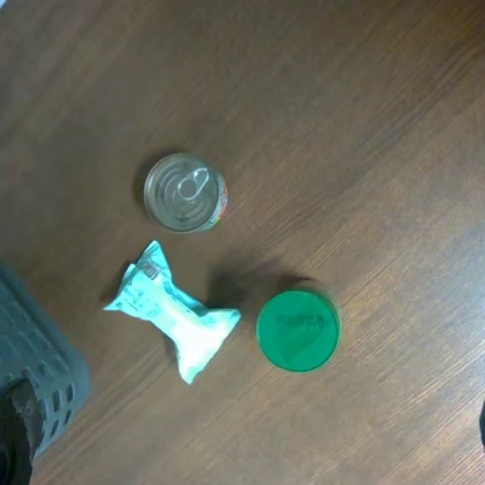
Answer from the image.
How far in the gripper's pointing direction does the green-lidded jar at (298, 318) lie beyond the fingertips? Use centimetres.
21.8
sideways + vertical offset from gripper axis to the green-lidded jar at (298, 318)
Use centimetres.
right 2.7; down 12.8
